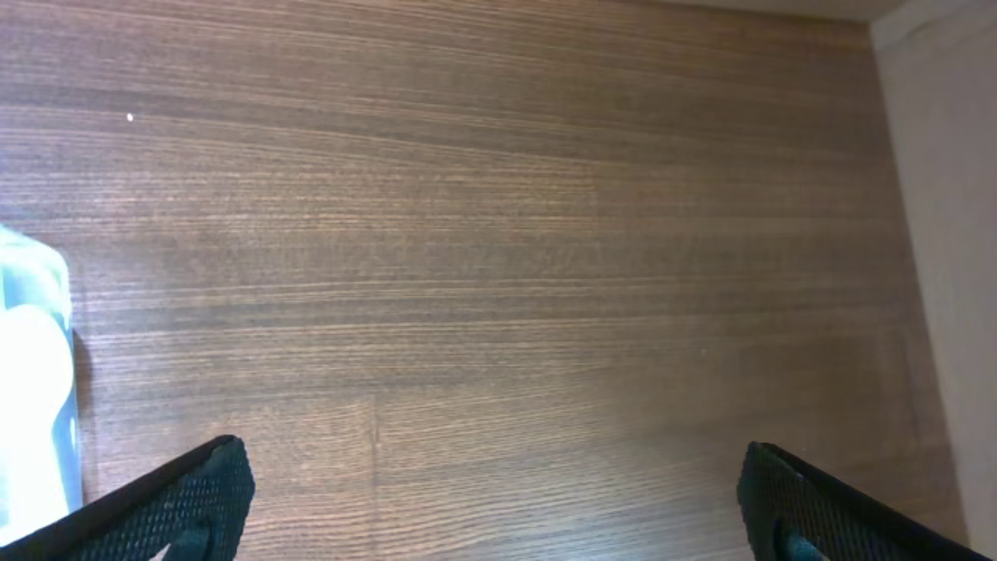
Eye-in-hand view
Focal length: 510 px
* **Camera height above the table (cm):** 32.9
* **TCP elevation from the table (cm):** 23.4
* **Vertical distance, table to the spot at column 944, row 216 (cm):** 2.8
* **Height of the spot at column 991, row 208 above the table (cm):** 6.0
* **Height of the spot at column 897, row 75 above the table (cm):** 1.5
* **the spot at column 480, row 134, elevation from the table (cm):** 0.0
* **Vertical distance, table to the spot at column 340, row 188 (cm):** 0.0
